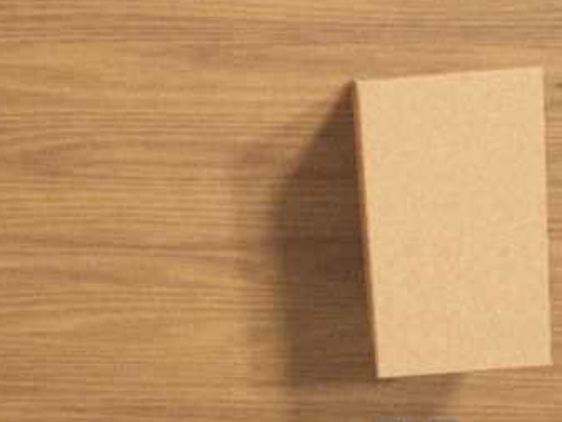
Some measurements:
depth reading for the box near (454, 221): 26.0 cm
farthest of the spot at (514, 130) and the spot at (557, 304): The spot at (557, 304)
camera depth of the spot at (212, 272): 34.6 cm
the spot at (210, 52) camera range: 33.2 cm
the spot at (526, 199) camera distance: 25.7 cm
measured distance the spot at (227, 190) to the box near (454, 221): 11.0 cm
